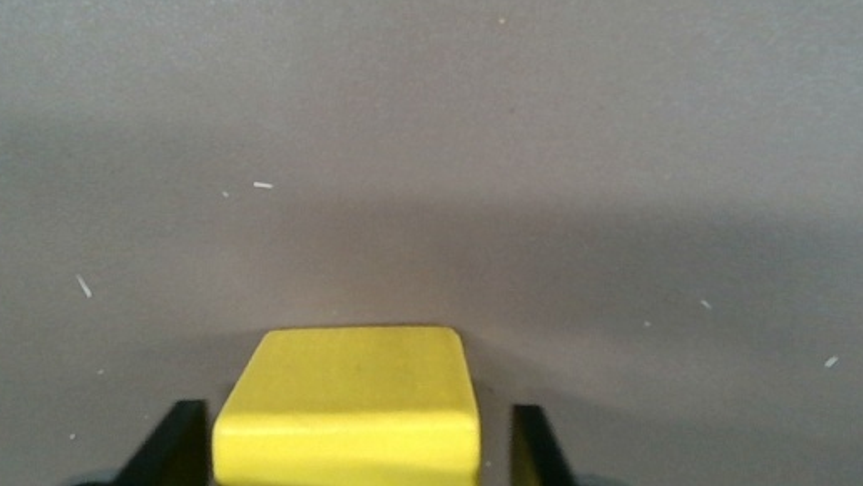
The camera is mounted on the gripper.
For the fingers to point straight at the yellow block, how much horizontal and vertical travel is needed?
Left by 0.00 m; up by 0.02 m.
